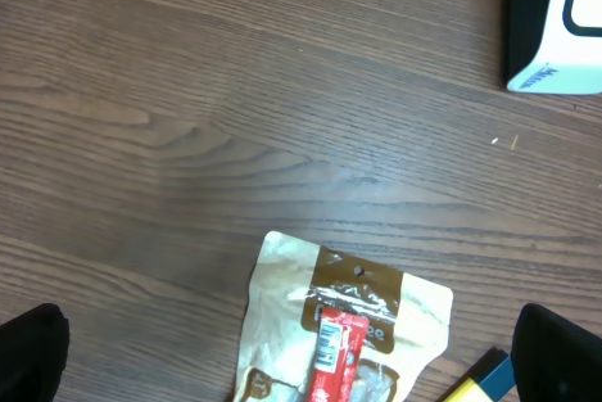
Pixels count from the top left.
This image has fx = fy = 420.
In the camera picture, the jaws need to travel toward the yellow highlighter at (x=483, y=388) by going down.
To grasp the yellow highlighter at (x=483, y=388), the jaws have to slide right.
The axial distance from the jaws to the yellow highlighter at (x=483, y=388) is 14.2 cm.
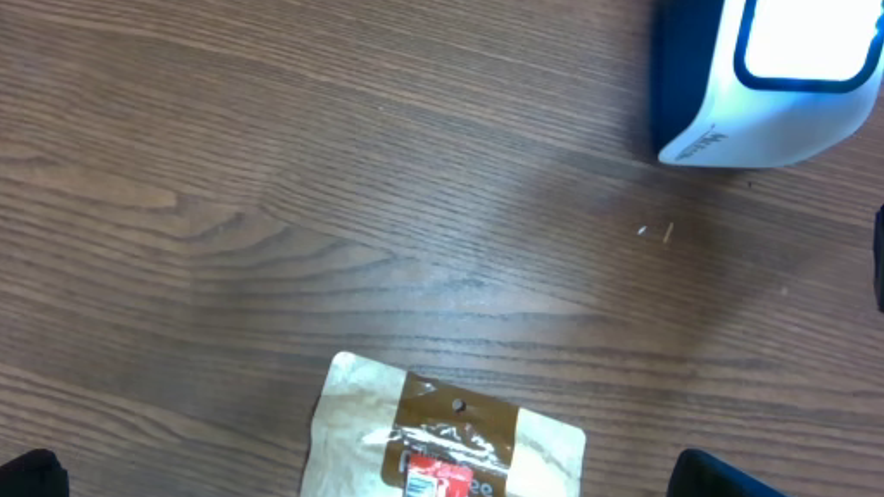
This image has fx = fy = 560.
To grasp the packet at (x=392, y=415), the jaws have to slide right.
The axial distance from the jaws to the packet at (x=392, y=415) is 18.1 cm.
